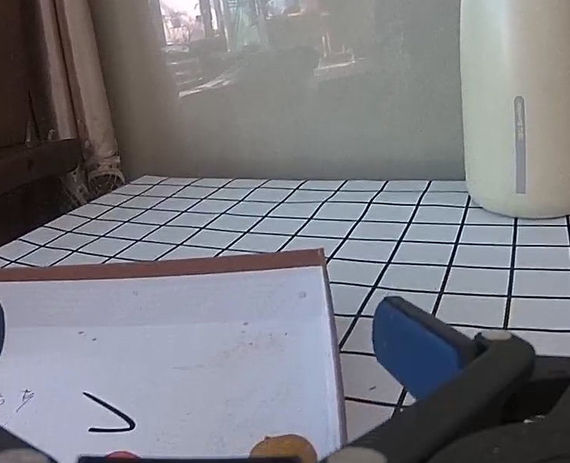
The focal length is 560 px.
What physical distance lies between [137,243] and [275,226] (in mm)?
129

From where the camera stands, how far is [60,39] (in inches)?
27.65

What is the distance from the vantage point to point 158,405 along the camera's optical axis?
288 millimetres

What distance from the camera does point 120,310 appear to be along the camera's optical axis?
1.184 feet

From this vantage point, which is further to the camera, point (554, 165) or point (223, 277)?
point (554, 165)

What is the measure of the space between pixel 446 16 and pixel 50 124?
0.537m

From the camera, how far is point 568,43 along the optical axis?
1.334ft

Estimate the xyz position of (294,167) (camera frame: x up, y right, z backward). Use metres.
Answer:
(0.076, 0.011, -0.687)

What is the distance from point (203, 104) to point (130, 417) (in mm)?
501

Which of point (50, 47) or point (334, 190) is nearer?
point (334, 190)

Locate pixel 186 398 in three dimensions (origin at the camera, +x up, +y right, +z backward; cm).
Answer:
(-8.9, -5.0, -29.3)

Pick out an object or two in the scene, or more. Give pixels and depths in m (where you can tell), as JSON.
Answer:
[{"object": "cream thermos jug", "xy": [532, 59], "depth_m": 0.414}, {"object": "white floor", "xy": [424, 273], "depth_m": 0.404}, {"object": "small orange fruit", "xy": [285, 449]}]

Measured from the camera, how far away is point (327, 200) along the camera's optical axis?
0.573 metres

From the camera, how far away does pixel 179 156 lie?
75.0 cm

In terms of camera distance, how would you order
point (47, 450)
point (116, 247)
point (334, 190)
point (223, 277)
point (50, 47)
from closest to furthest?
point (47, 450), point (223, 277), point (116, 247), point (334, 190), point (50, 47)

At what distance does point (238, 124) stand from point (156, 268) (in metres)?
0.379

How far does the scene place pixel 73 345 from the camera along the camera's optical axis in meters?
0.345

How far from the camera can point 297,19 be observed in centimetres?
61.9
